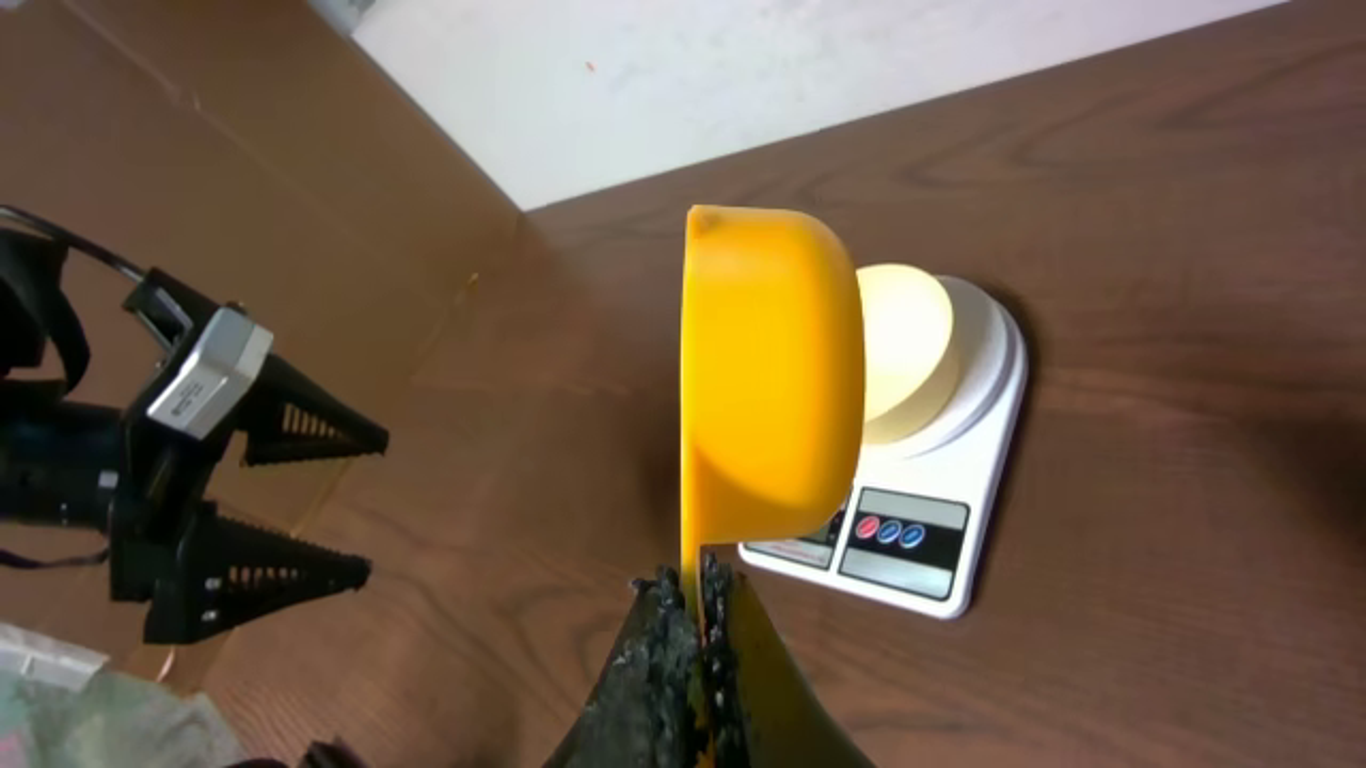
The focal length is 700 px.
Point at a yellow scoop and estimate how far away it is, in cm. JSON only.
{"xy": [771, 365], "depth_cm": 9.8}
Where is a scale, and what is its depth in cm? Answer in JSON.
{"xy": [893, 553], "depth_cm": 39.2}
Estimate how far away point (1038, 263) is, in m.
0.473
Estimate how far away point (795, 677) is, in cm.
6.4
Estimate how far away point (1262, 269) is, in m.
0.380
